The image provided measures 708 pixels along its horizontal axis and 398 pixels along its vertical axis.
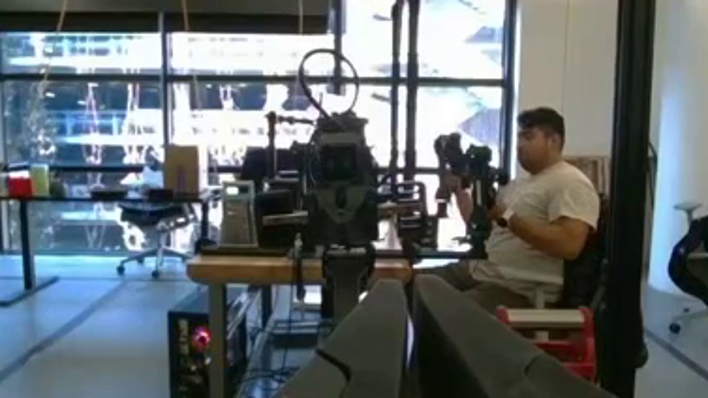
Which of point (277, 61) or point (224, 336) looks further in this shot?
point (277, 61)

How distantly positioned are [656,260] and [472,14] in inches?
87.72

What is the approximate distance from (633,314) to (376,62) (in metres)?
3.887

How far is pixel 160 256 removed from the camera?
462.0cm

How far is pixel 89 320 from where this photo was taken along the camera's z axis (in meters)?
3.840

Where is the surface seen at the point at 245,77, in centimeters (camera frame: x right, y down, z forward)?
(-82.1, -91.3, 460.1)

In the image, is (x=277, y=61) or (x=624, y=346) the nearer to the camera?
(x=624, y=346)

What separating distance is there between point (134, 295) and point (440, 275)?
2.635 meters

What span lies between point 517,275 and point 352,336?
2.353 meters

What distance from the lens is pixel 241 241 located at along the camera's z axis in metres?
2.266

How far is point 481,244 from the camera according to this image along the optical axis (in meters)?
2.433

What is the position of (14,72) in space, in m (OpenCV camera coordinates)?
(-2.572, -0.959, 4.589)

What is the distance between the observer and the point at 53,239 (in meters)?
4.660

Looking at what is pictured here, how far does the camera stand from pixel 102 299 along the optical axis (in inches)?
165.96

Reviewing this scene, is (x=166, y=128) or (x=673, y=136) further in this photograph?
(x=166, y=128)

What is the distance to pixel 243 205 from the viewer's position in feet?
7.476

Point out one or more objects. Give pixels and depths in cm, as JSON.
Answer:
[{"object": "person", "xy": [543, 224], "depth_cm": 227.3}]

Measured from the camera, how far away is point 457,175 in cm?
251.7
